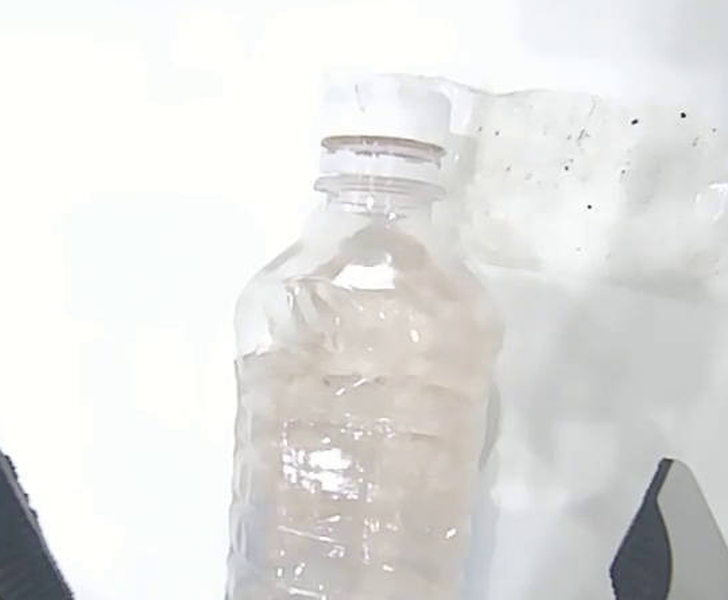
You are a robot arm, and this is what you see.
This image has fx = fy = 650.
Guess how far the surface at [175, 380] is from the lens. 20.9 cm
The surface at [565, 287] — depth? 18.7 cm
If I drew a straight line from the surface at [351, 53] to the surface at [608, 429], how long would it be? 12.9 cm
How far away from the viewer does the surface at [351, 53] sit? 19.4 cm
